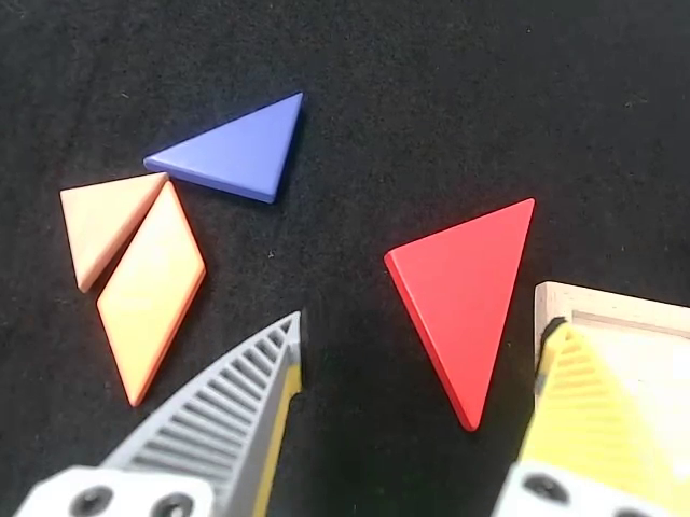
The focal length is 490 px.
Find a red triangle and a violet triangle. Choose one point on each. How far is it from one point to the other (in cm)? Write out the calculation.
Red triangle: pixel (464, 297), depth ≈ 17.6 cm
Violet triangle: pixel (232, 150), depth ≈ 18.6 cm
Offset across the image ≈ 10.1 cm
Depth offset = 18.6 − 17.6 = 1.0 cm
Straight-line distance = √(offset across the image² + depth offset²) = √(10.1² + 1.0²) = 10.1 cm
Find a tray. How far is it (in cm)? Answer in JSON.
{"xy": [615, 306], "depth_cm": 19.2}
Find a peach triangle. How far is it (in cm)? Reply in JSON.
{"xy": [102, 221], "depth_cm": 16.6}
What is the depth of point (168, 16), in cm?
21.1
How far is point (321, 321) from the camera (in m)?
0.175
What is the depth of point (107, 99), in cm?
19.2
